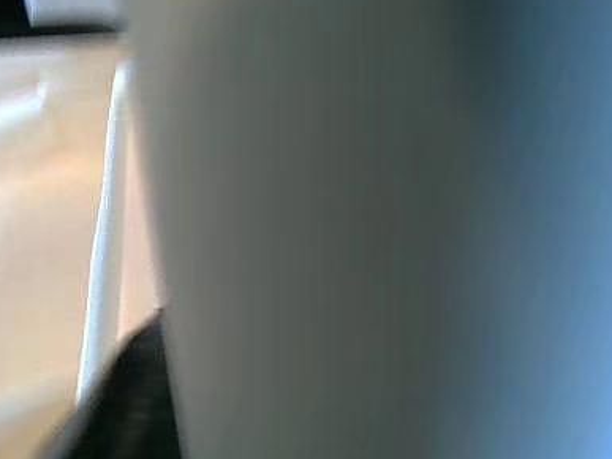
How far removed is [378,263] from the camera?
5.1 cm

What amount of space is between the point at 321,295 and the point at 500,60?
0.023m

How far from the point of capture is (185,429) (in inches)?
2.51

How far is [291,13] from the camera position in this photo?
1.83 inches

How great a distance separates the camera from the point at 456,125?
0.046 meters

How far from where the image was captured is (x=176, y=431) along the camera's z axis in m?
0.064

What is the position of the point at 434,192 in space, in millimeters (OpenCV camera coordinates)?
(10, -3, 48)

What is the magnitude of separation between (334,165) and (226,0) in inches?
0.57

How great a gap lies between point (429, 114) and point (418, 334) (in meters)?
0.018

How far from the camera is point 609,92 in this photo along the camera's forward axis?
0.150 feet

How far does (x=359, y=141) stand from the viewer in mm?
48

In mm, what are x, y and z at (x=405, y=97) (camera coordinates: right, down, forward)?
(7, -9, 46)

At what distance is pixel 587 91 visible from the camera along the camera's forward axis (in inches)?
1.79

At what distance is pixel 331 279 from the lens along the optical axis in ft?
0.173

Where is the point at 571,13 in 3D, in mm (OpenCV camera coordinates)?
(18, -15, 43)
